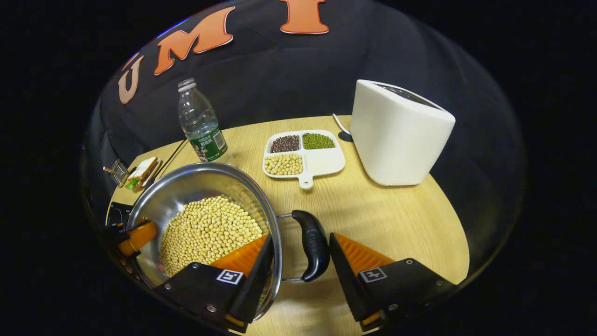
1. Which would the camera see as farther away: the point at (343, 262) or the pot near (187, 187)?
the pot near (187, 187)
2. What's the additional depth of the point at (205, 118) compared with the point at (392, 274)?
0.142 m
3. Quick check: how far is the pot near (187, 187) from the point at (258, 226)?
0.149 m
4. Is the point at (211, 273) at less than 0.1 m from the camera?
yep
5. What's the range from the camera to the point at (258, 226)?
0.191 m
